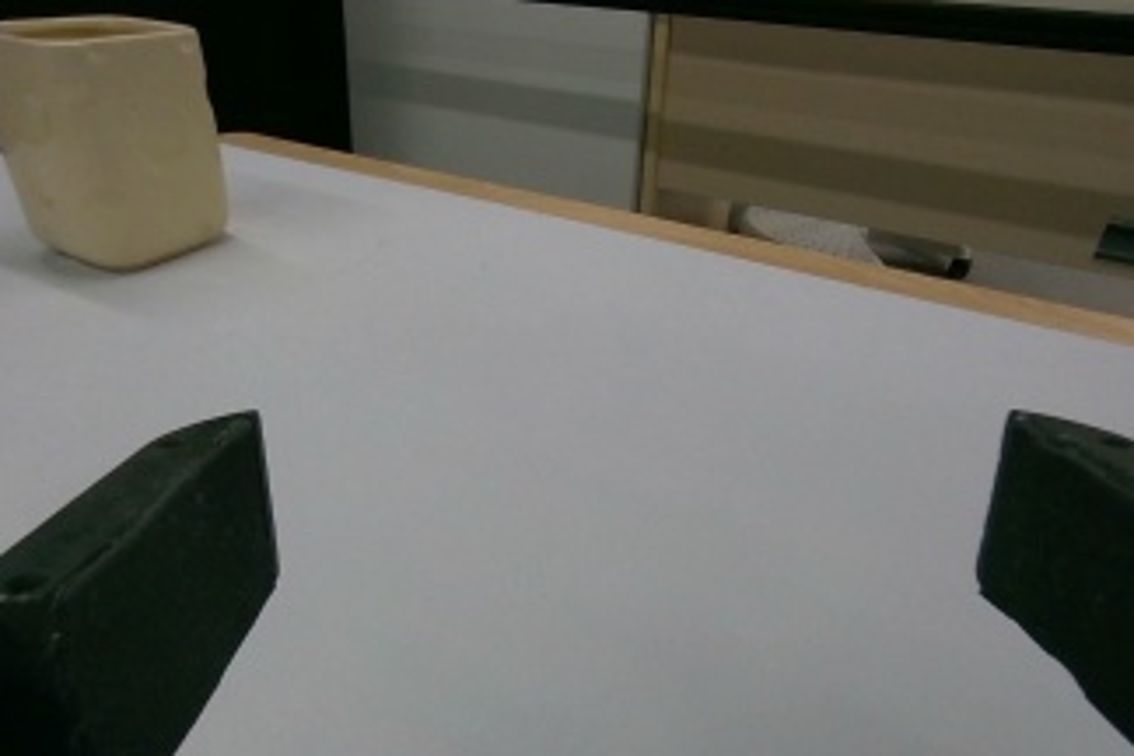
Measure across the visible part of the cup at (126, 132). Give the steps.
True size ≈ 10.1 cm
Opposite edges: (5, 157), (211, 116)
Size in the image = √((211 - 5)² + (157 - 116)²) = 210 px
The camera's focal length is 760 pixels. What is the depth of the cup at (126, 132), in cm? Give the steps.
Depth = focal length · true size / size in the image = 760 · 10.1 / 210 = 36.6 cm
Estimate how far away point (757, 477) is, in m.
0.26
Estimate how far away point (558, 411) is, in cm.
29.0
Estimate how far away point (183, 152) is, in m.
0.38
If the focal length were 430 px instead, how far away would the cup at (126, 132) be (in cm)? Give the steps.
Depth = focal length · true size / size in the image = 430 · 10.1 / 210 = 20.7 cm
